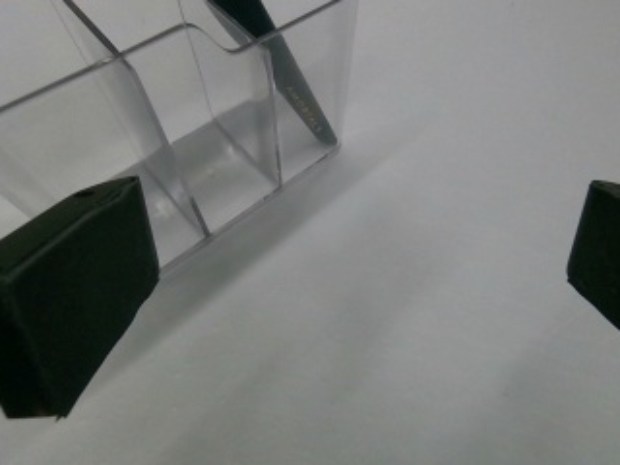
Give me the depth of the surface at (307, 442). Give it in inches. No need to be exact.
Around 6 in.
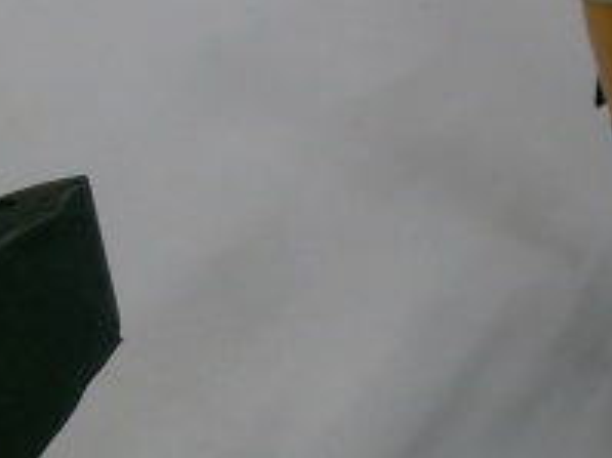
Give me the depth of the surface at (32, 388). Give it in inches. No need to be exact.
Around 3 in.
